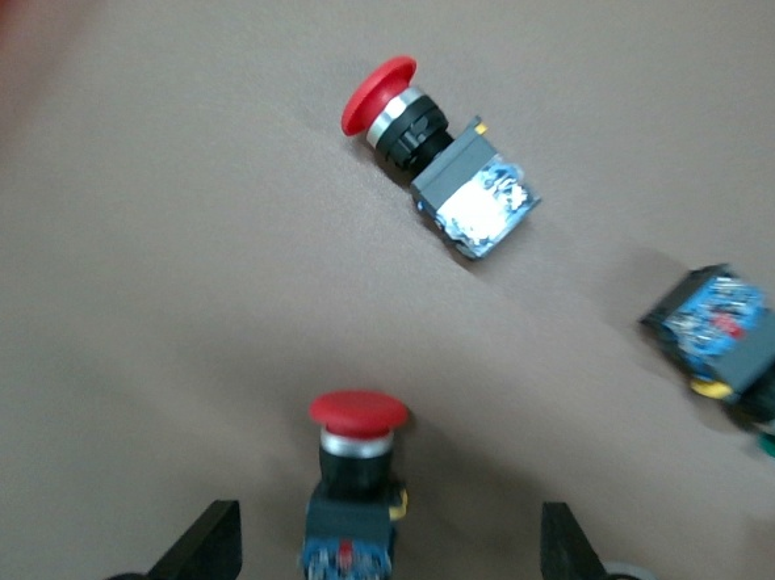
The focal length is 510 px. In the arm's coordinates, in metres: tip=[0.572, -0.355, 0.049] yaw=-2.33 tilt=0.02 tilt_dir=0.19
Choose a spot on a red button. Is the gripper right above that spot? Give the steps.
Red button: pixel (354, 507)
Spot straight below the gripper: (403, 453)
Gap right in the picture ~ -0.018 m
Gap up in the picture ~ -0.012 m
Picture right, in the arm's axes = (cos(yaw), sin(yaw)) = (cos(-2.33), sin(-2.33)) = (-0.688, -0.725)
Picture up, in the arm's axes = (-sin(yaw), cos(yaw)) = (0.725, -0.688)
Move = gap right * picture right + gap up * picture up = -0.018 * (-0.688, -0.725) + (-0.012) * (0.725, -0.688) = (0.004, 0.021) m
Goal = tip + move = (0.572, -0.355) + (0.004, 0.021) = (0.576, -0.334) m
Length of the move = sqrt(0.004**2 + 0.021**2) = 0.021 m
Lined up (within 0.02 m)? 0.021 >= 0.02, so no
